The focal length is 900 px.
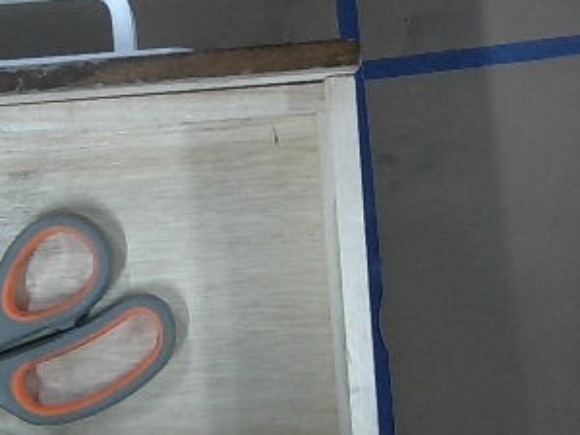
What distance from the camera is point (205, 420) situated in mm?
348

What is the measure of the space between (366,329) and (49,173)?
134 mm

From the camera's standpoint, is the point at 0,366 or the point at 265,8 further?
the point at 265,8

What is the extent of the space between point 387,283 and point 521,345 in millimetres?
77

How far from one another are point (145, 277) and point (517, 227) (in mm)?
211

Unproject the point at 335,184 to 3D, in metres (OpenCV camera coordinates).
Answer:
(0.015, -0.011, 0.298)

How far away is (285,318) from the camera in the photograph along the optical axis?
0.347m

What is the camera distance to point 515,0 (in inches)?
17.45

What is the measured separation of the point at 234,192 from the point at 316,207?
1.24 inches

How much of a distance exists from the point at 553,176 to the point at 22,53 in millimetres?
273

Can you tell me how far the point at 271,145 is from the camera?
1.122 ft

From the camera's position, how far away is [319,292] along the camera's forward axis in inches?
13.65

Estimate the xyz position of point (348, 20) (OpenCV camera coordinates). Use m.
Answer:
(0.029, -0.097, 0.440)

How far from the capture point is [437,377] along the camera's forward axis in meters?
0.479

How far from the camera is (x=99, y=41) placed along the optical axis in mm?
436

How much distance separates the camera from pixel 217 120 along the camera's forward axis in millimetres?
340

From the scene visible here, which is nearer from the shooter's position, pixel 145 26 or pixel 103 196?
pixel 103 196

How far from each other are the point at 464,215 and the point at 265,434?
172 millimetres

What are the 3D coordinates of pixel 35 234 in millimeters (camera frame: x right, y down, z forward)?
(-95, 7, 329)

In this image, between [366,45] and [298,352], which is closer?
[298,352]

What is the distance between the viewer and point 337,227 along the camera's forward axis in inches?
11.96
